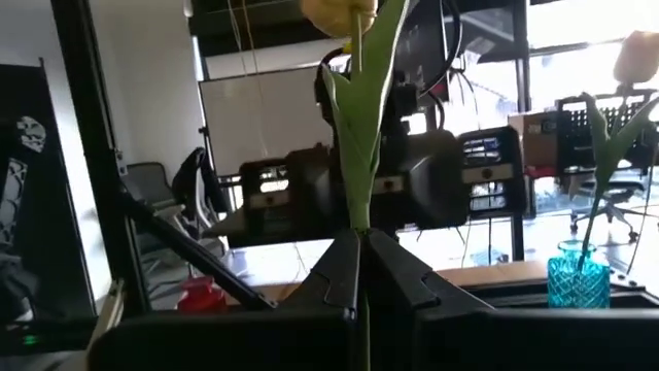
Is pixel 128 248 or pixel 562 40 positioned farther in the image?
pixel 562 40

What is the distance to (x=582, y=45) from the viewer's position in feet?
10.23

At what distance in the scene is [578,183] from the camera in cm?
299.2

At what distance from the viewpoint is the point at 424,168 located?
197mm

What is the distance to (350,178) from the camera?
0.369ft

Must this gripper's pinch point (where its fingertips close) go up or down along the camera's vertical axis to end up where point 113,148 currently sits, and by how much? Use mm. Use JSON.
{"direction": "up", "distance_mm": 69}

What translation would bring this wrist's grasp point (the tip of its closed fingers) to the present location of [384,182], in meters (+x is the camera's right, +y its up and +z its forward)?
(0.019, 0.020, 0.096)

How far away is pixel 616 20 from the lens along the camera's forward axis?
3.06 meters

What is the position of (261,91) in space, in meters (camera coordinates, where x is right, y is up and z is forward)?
(-0.663, 0.824, 2.951)

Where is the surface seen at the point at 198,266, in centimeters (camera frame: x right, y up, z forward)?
(-20.1, -11.9, 48.6)

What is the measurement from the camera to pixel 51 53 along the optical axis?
2279mm

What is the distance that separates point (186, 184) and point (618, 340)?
263.1cm

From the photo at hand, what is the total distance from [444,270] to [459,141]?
0.47 meters

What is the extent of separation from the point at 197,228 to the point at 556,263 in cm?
240.7

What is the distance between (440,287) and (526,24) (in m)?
3.88

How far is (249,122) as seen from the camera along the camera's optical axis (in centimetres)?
299.8

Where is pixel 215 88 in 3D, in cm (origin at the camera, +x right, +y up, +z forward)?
(-108.7, 87.1, 301.2)

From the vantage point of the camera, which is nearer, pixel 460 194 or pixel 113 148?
pixel 460 194

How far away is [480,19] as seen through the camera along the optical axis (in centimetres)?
319.4

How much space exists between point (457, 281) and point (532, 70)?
3387mm

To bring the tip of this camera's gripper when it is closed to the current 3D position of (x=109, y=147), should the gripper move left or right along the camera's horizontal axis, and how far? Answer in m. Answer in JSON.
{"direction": "left", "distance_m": 0.331}

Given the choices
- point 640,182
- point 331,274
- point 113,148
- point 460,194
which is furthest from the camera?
point 640,182

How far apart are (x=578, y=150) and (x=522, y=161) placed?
205.2 cm

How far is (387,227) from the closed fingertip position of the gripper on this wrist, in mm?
107

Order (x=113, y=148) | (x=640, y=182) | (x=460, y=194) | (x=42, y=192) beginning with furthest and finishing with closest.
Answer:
(x=640, y=182)
(x=42, y=192)
(x=113, y=148)
(x=460, y=194)

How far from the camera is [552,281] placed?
0.36m

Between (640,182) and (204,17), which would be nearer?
(640,182)
